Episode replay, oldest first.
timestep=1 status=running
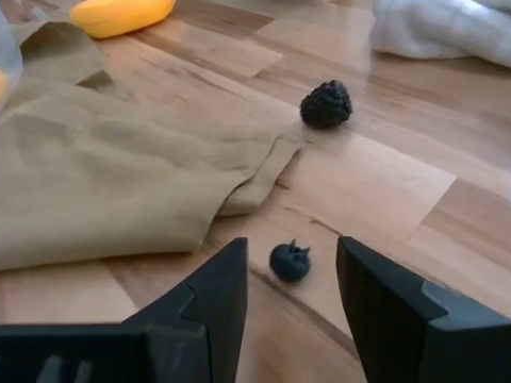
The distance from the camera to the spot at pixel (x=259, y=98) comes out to 0.216 metres.
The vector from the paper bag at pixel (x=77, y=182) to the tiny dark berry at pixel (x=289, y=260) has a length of 0.124 metres.
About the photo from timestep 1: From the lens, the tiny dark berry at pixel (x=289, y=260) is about 0.124 metres away.
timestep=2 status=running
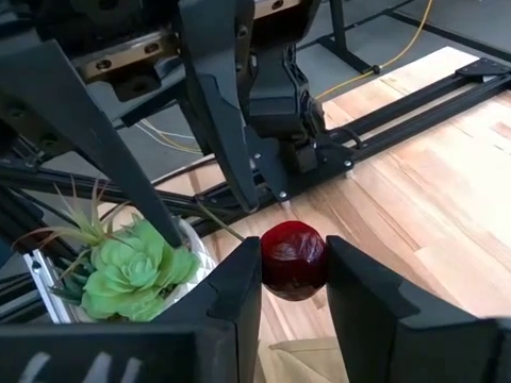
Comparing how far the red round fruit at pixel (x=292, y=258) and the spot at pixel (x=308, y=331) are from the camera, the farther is the spot at pixel (x=308, y=331).
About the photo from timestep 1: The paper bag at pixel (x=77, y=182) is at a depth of 0.183 metres.
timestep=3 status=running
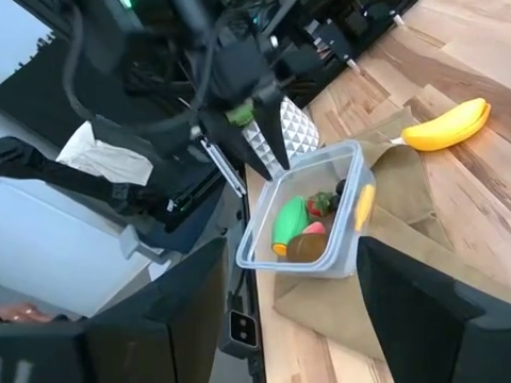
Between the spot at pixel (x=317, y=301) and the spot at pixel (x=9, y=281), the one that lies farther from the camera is the spot at pixel (x=9, y=281).
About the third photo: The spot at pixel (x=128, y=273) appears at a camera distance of 3.193 metres.
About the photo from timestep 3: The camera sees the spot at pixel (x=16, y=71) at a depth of 2.673 metres.
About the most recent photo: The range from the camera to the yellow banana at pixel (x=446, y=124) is 0.373 metres.
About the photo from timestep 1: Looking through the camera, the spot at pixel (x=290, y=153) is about 0.171 metres away.
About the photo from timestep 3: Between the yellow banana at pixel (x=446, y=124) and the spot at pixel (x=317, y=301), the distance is 0.246 metres.
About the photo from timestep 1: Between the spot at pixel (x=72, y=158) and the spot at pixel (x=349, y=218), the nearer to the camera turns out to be the spot at pixel (x=349, y=218).
